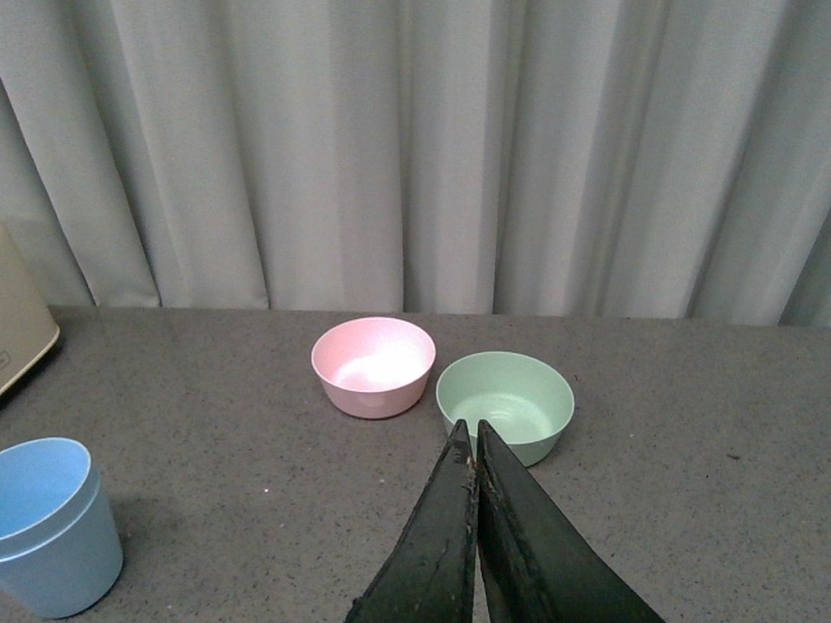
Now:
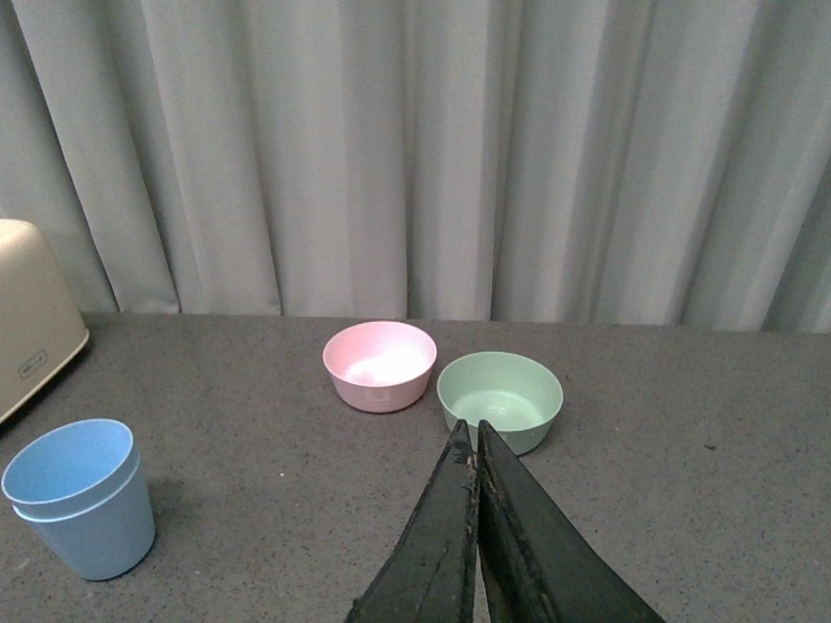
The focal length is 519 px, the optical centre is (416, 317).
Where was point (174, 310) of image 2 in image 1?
[154, 304]
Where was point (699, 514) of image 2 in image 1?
[725, 535]
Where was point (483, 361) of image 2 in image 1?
[486, 362]
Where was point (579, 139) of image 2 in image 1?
[591, 117]
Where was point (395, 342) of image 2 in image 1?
[390, 340]
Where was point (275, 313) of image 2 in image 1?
[262, 306]
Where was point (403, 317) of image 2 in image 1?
[399, 310]
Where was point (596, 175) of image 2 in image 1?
[609, 158]
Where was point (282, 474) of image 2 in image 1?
[266, 490]
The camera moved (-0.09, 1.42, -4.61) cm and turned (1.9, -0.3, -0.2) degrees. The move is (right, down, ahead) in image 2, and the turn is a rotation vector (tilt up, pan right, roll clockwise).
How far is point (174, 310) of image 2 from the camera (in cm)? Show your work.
Match in image 1: (154, 304)
Lens distortion: small
Corrected for the turn = (154, 304) rotated by (-1.9, 0.3, 0.2) degrees = (157, 320)
Parallax in x = 157 - 174 = -17 px
Pixels from centre = 157 - 416 = -259 px
Depth = (focal length * move right - pixels from centre * move ahead) / parallax = (519 * (-0.09) - (-259) * (-4.61)) / (-17) = (-46.71 - 1193.99) / (-17) = -1240.7 / (-17) = 73.0 cm
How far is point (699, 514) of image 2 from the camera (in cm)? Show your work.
Match in image 1: (725, 535)
Lens distortion: small
Corrected for the turn = (725, 535) rotated by (-1.9, 0.3, 0.2) degrees = (732, 557)
Parallax in y = 557 - 514 = 43 px
Pixels from centre = 557 - 317 = 240 px
Depth = (focal length * move down - pixels from centre * move ahead) / parallax = (519 * 1.42 - 240 * (-4.61)) / 43 = (736.98 - (-1106.4)) / 43 = 1843.38 / 43 = 42.9 cm
